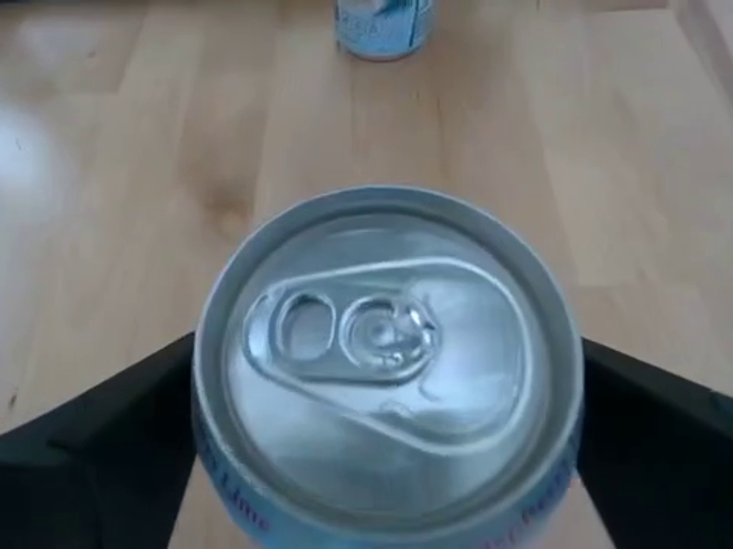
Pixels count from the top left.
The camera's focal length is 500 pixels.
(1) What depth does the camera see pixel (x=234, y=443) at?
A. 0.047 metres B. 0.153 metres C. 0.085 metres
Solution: C
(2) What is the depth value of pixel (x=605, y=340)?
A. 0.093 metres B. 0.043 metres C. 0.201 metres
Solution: C
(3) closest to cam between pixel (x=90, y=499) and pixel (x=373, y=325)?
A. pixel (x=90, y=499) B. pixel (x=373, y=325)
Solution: A
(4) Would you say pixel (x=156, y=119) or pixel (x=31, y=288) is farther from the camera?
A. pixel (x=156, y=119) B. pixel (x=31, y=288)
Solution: A
